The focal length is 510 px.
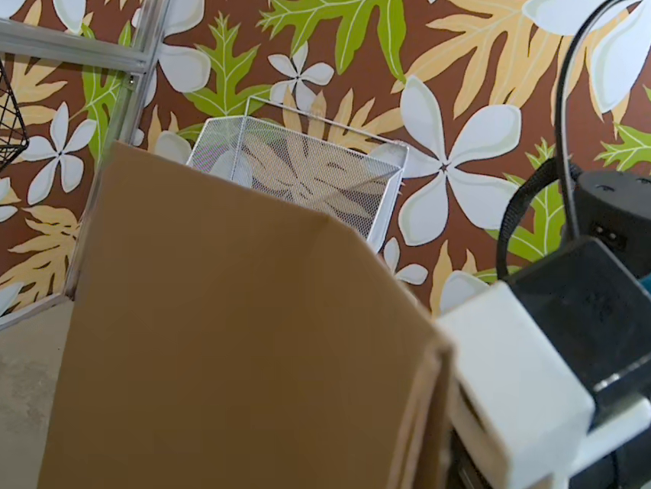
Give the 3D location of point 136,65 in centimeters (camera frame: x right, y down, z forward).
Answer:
(-28.6, -25.5, 74.4)

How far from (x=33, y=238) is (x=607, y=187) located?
75.3cm

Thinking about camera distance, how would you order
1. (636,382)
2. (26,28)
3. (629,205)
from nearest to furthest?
1. (636,382)
2. (629,205)
3. (26,28)

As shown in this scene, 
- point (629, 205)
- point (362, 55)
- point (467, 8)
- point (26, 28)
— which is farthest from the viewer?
point (362, 55)

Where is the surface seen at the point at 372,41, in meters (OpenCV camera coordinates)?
(0.064, -0.263, 0.679)

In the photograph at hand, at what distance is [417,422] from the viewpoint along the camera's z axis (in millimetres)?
74

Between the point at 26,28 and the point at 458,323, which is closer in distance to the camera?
the point at 458,323

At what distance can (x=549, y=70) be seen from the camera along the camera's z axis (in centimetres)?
62.7

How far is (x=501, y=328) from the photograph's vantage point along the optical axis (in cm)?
11.7

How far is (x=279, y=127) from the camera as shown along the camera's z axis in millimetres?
741

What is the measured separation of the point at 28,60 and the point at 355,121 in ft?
1.373

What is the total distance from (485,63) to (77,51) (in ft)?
1.726

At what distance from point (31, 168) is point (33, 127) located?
5.7 centimetres

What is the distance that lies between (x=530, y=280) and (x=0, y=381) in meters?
0.676

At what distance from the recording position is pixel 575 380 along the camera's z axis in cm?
11.0

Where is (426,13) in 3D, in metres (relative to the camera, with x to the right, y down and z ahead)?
(0.134, -0.289, 0.651)

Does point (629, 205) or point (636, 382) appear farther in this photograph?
point (629, 205)

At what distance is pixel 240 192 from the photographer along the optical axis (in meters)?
0.119

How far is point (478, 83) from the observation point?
2.141ft

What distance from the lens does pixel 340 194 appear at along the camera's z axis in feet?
2.398

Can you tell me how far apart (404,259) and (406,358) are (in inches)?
26.11

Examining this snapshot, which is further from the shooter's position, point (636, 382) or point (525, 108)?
point (525, 108)

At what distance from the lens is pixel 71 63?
65.1cm
